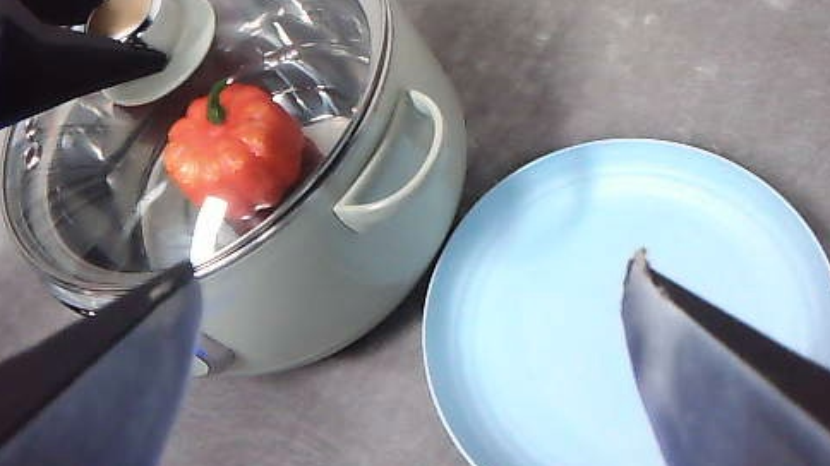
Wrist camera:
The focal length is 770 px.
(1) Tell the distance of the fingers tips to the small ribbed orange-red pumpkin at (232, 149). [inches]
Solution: 12.3 inches
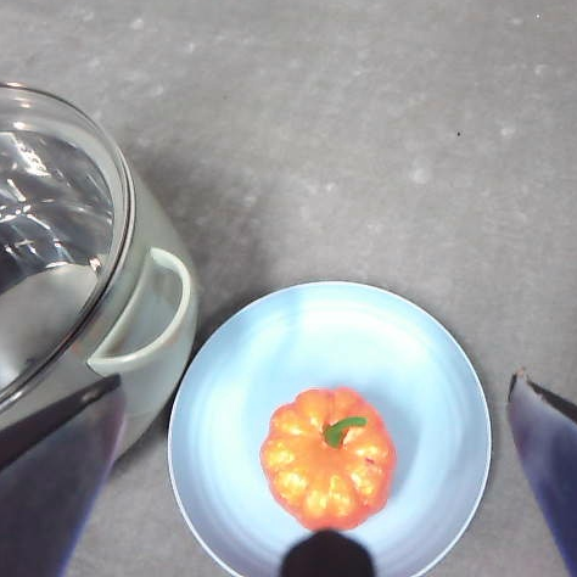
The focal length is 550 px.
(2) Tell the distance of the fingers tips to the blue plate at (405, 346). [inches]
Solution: 10.0 inches
